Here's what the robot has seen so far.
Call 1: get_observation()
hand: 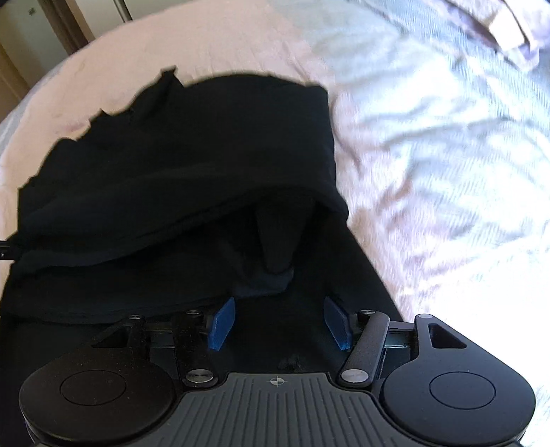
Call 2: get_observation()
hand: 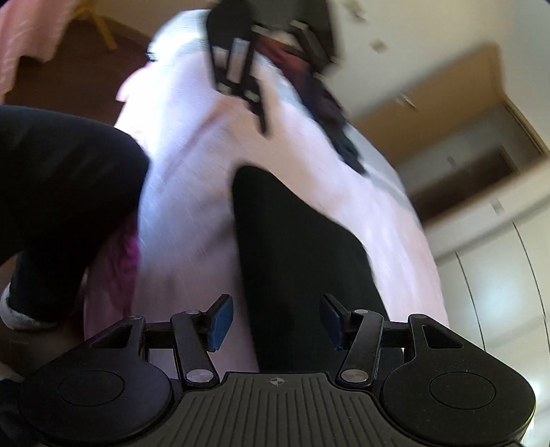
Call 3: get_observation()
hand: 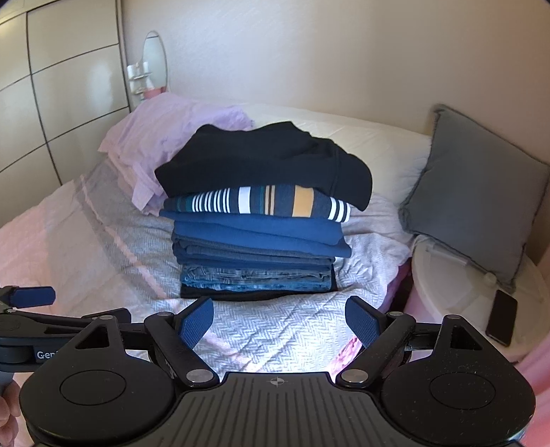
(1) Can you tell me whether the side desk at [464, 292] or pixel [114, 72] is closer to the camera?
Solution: the side desk at [464, 292]
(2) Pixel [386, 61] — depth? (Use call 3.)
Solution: ~675 mm
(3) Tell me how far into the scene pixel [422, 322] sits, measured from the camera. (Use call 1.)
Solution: ~76 mm
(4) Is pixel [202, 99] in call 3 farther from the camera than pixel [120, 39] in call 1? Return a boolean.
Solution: true
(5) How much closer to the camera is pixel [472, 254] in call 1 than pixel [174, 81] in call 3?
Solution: 1288 mm
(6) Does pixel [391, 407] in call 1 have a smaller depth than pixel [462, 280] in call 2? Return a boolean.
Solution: true
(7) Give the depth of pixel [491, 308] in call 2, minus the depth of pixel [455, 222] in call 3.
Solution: 912 mm
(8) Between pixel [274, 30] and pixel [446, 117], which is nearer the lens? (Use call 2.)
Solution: pixel [274, 30]
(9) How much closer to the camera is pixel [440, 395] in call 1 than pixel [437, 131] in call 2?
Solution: 1985 mm
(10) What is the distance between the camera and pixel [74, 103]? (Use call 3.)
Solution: ~1541 mm
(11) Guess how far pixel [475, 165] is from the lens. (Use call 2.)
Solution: ~2127 mm
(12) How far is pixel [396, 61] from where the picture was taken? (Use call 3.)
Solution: ~651 mm
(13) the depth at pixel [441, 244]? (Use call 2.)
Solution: ~1944 mm
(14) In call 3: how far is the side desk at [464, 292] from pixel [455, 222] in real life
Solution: ~192 mm
